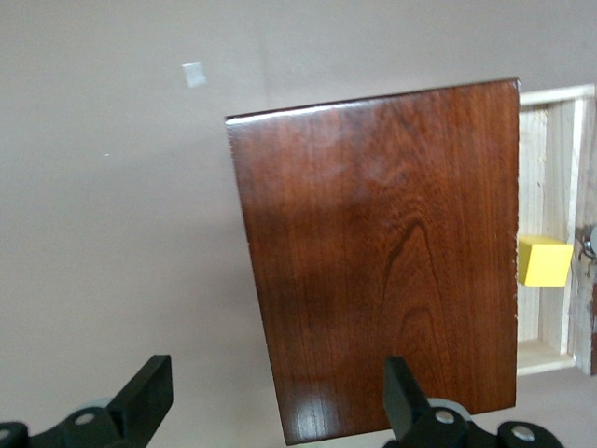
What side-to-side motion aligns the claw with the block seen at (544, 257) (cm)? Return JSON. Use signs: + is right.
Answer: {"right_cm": 27.9}
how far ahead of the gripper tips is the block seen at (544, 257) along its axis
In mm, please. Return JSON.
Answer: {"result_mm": 235}
